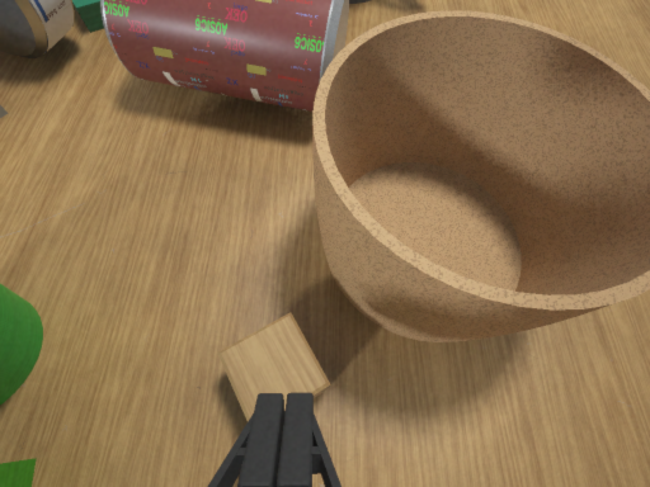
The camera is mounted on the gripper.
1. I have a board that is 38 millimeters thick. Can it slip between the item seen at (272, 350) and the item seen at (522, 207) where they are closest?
No.
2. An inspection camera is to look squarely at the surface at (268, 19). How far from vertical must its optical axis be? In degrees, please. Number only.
39
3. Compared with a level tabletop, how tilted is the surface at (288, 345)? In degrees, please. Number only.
0
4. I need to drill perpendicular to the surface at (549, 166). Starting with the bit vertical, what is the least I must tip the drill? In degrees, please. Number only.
84
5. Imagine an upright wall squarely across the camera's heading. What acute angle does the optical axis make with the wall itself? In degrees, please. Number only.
27
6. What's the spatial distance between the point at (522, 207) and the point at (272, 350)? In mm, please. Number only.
146
